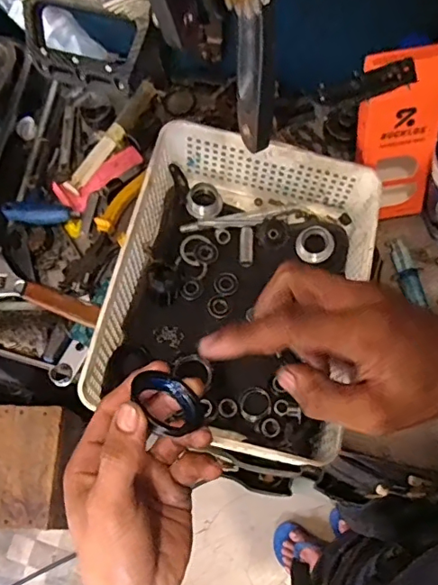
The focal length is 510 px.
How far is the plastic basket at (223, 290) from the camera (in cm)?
54.8
